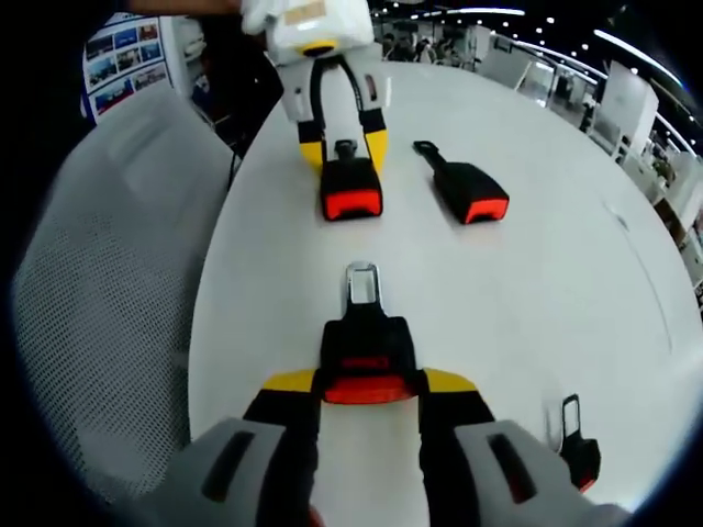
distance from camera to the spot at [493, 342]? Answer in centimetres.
Roughly 12.8 centimetres

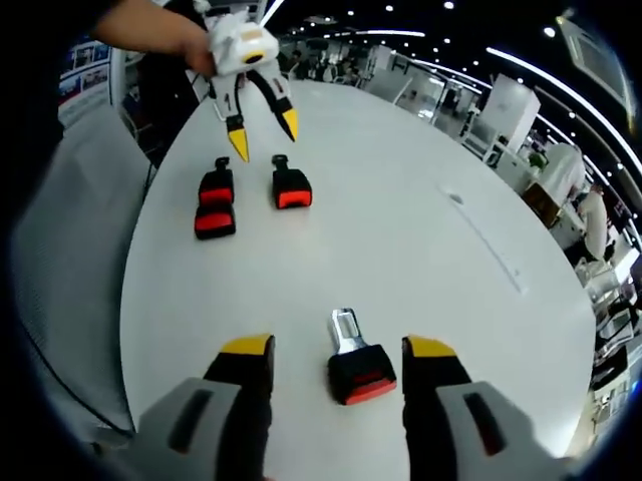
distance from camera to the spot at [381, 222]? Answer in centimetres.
Roughly 29.8 centimetres

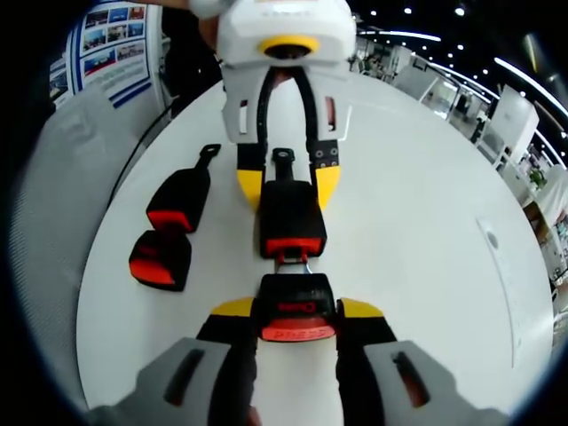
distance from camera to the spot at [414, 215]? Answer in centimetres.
Roughly 19.7 centimetres

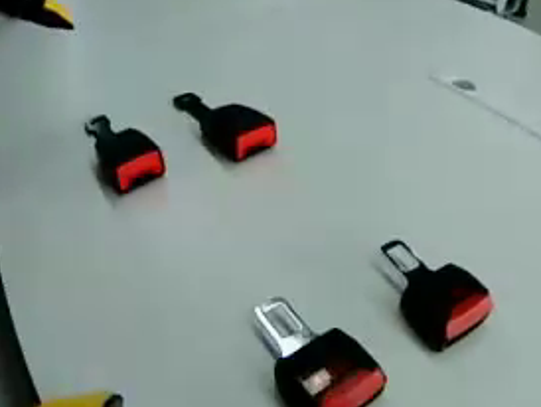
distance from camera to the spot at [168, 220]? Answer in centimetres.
Roughly 32.8 centimetres

